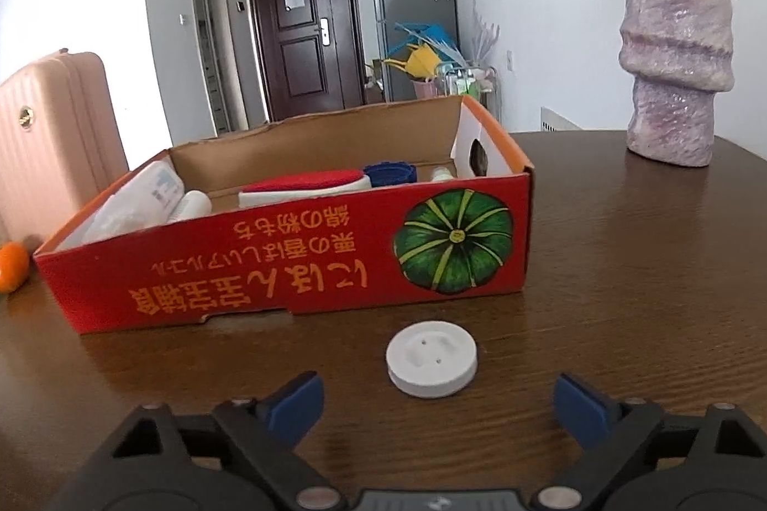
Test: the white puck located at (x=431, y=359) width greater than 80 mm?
nope
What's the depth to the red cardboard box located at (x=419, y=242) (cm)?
about 19.8 cm
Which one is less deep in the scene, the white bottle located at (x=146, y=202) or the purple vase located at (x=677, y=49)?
the white bottle
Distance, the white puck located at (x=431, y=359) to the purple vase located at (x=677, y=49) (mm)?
about 381 mm
